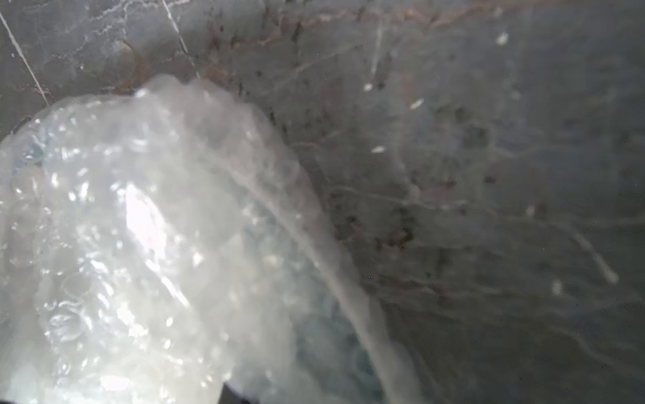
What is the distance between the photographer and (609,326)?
0.072m

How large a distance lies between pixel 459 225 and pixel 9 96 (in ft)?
0.643

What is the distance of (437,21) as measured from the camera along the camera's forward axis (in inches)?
2.84

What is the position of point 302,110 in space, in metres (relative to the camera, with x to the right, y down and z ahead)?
(-0.006, -0.021, 0.086)

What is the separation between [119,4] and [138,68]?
0.073 ft

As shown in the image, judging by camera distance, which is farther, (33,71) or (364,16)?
(33,71)

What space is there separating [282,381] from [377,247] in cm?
4.1

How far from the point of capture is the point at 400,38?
0.075m

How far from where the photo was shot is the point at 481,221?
0.249 ft

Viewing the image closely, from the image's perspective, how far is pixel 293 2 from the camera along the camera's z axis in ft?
0.269

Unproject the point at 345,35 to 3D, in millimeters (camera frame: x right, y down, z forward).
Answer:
(5, -36, 79)

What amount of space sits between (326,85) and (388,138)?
0.019 m

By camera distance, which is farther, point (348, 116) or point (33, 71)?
point (33, 71)

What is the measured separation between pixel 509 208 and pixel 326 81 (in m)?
0.045

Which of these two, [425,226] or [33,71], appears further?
[33,71]

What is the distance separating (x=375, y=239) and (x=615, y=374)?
4.5 centimetres

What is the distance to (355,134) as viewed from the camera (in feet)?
0.269

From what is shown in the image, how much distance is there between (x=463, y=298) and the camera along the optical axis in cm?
8.0

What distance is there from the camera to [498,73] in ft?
0.231

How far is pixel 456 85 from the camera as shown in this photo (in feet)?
0.240

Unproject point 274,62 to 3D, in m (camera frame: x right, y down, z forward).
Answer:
(-0.013, -0.034, 0.086)
